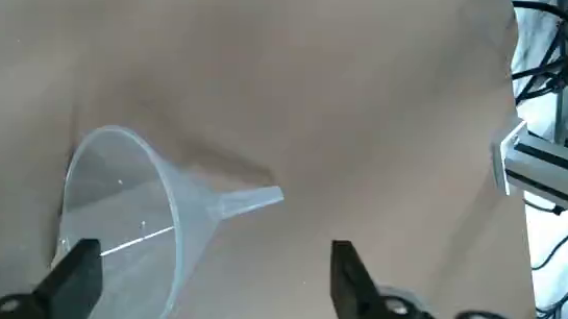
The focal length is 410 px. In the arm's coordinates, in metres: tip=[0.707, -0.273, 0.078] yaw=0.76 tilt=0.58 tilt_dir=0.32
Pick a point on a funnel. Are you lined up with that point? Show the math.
Funnel: at (153, 217)
Going straight down, the gripper lands at: (171, 189)
Error right in the picture: about -0.003 m
Error up in the picture: about -0.030 m
Picture right, in the arm's axes = (cos(yaw), sin(yaw)) = (cos(0.76), sin(0.76)) = (0.725, 0.689)
Picture up, in the arm's axes = (-sin(yaw), cos(yaw)) = (-0.689, 0.725)
Move = error right * picture right + error up * picture up = -0.003 * (0.725, 0.689) + (-0.030) * (-0.689, 0.725) = (0.018, -0.024) m
Target = tip + move = (0.707, -0.273) + (0.018, -0.024) = (0.725, -0.297) m
Distance to move = sqrt(0.018^2 + (-0.024)^2) = 0.030 m
Lined up (within 0.02 m)? 0.030 >= 0.02, so no
